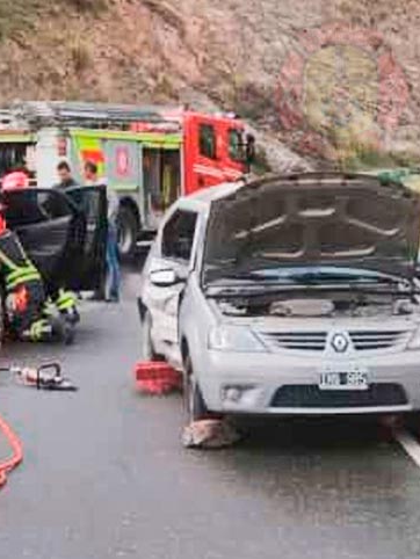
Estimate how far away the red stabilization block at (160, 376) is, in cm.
1141.4
